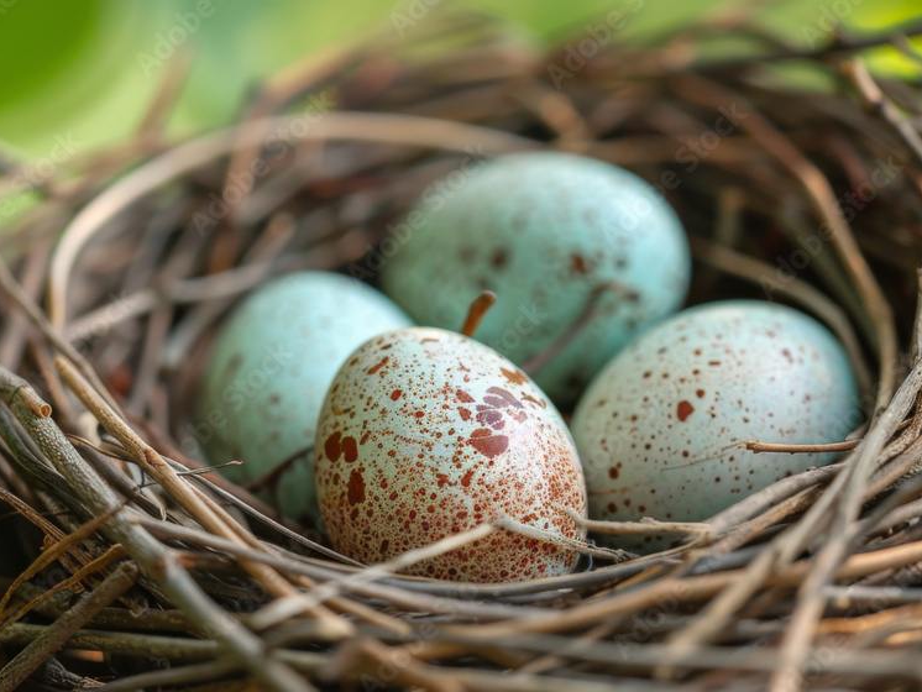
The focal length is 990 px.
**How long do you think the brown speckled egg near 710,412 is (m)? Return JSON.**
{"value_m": 0.023}

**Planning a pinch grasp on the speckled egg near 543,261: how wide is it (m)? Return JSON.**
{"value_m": 0.023}

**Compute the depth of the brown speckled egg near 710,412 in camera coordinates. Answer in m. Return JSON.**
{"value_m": 0.078}

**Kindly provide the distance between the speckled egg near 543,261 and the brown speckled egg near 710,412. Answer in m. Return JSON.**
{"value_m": 0.024}

